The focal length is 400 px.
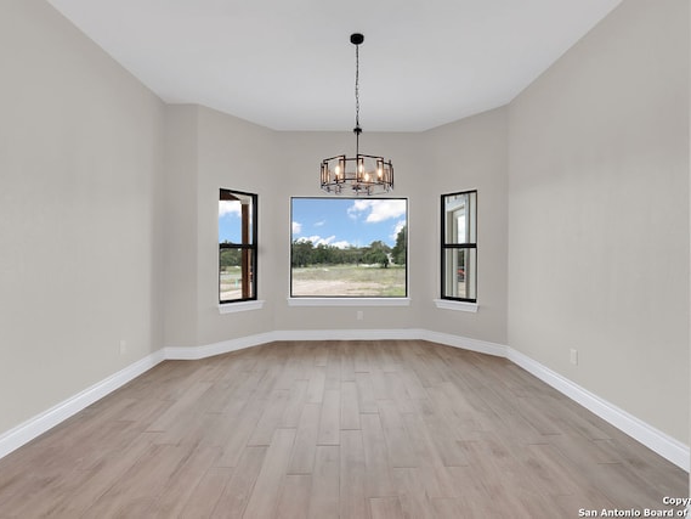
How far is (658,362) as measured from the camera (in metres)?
2.42

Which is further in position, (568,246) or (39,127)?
(568,246)

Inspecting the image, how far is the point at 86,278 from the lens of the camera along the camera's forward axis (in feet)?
10.7

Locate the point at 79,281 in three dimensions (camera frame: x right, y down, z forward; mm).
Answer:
(-2101, 173, 3181)

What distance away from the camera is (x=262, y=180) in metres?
5.44

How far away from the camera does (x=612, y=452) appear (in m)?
2.41

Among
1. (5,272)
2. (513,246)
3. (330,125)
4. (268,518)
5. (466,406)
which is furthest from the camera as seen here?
(330,125)

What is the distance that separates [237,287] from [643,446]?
4432 mm

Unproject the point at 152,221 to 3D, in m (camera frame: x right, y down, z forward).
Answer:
(-2.11, -0.41, 4.37)

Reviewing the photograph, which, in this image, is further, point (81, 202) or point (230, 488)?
point (81, 202)

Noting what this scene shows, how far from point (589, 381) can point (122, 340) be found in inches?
162

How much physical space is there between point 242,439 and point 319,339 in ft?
9.75

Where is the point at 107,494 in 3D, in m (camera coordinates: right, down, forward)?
(-1.22, 1.20, 2.06)

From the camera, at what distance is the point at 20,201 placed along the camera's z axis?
2589mm

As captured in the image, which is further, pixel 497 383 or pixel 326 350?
pixel 326 350

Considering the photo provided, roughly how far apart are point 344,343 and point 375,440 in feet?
9.28

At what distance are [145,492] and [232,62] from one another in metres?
3.41

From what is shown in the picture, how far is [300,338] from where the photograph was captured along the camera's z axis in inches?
221

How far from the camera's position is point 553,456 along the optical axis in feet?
7.78

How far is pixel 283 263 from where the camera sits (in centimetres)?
560

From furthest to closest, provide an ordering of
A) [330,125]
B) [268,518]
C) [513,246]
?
[330,125]
[513,246]
[268,518]

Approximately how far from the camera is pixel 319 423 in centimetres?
290

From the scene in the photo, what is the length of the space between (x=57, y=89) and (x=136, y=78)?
123 cm
